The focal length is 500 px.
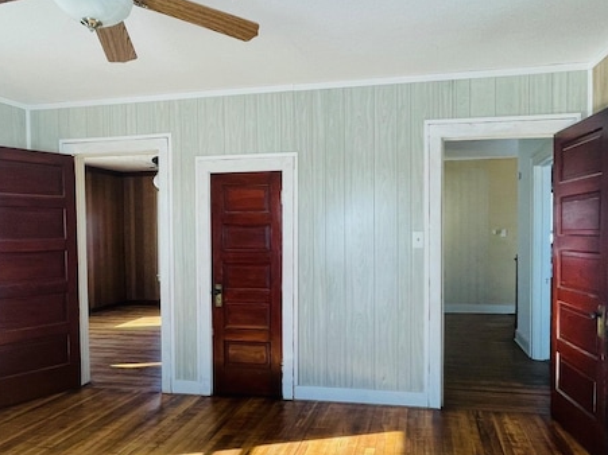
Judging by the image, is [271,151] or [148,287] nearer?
[271,151]

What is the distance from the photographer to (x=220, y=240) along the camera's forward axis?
4.25 m

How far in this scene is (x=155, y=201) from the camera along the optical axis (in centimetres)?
958

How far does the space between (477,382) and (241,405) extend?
7.02 feet

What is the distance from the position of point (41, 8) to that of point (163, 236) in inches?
81.4

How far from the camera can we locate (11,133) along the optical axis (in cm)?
448

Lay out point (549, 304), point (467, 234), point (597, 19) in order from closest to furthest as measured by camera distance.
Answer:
point (597, 19) < point (549, 304) < point (467, 234)

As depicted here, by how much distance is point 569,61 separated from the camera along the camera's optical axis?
3601mm

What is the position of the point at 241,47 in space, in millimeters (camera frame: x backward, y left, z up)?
(-3270, 393, 1135)

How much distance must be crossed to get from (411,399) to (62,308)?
10.0 feet

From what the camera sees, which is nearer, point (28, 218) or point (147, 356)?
point (28, 218)

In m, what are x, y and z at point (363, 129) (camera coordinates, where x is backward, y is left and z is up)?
(-4.00, -0.47, 0.76)

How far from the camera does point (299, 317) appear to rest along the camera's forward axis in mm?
4090

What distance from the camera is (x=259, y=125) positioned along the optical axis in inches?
165

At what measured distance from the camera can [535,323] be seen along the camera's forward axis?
5.34m

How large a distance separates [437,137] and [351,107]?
71 centimetres

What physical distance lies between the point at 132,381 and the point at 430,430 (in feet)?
9.06

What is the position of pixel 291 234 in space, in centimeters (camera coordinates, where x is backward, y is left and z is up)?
(-411, 10, -6)

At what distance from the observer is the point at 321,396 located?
4044mm

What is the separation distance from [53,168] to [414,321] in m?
3.27

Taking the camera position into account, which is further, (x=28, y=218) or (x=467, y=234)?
(x=467, y=234)

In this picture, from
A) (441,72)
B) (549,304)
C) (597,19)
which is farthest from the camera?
(549,304)

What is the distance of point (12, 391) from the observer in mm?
3998
